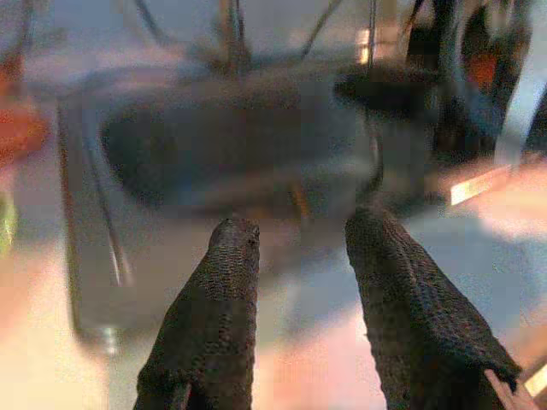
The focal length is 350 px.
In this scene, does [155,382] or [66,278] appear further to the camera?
[66,278]

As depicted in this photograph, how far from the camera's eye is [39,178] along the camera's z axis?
0.883 feet

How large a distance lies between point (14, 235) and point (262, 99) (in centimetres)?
39.3

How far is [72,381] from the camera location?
122 mm

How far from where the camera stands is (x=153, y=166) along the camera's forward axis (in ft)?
1.476

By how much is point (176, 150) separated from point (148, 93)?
0.092 metres

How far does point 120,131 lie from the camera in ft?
1.316

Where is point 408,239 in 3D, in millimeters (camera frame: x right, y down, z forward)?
(31, 8, 81)

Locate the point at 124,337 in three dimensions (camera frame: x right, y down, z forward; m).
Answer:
(-0.060, 0.052, 0.135)

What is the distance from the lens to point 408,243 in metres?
0.078

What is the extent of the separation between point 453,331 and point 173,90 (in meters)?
0.515

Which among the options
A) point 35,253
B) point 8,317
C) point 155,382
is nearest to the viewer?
point 155,382

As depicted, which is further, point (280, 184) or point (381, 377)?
point (280, 184)

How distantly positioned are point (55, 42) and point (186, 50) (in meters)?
0.170

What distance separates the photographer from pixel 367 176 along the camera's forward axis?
1.965 ft

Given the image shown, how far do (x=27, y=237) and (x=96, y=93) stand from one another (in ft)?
1.147

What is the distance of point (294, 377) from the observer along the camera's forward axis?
121 millimetres

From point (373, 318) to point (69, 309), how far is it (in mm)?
136

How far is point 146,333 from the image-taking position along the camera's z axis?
136 millimetres

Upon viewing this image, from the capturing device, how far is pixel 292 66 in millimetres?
614

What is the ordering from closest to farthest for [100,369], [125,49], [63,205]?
[100,369] → [63,205] → [125,49]

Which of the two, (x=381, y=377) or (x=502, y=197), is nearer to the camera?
(x=381, y=377)

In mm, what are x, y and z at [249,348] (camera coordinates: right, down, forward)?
(-5, 27, 64)
